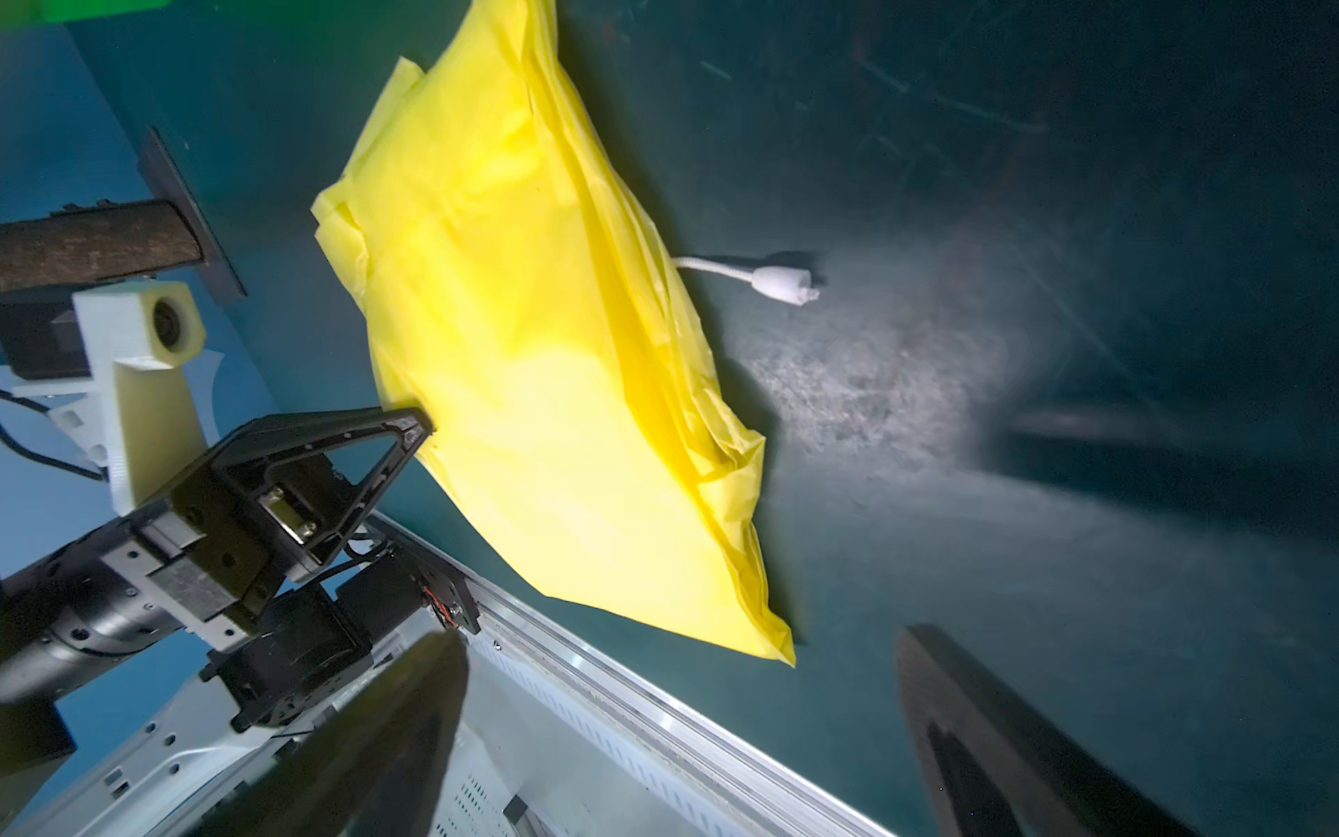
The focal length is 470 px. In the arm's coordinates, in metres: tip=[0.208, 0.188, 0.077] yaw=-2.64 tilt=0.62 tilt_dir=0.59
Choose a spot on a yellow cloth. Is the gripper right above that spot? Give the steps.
Yellow cloth: pixel (495, 248)
Where the gripper would land: (807, 474)
Offset right in the image: about -0.110 m
Offset up in the image: about 0.056 m
Image right, in the arm's axes = (cos(yaw), sin(yaw)) = (cos(-2.64), sin(-2.64)) = (-0.877, -0.481)
Image up, in the arm's axes = (-sin(yaw), cos(yaw)) = (0.481, -0.877)
Move = offset right * image right + offset up * image up = -0.110 * (-0.877, -0.481) + 0.056 * (0.481, -0.877) = (0.123, 0.004) m
New position = tip + move = (0.208, 0.188) + (0.123, 0.004) = (0.331, 0.192) m
Distance to move = sqrt(0.123^2 + 0.004^2) = 0.123 m
Lined up (within 0.02 m)? 0.123 >= 0.02, so no
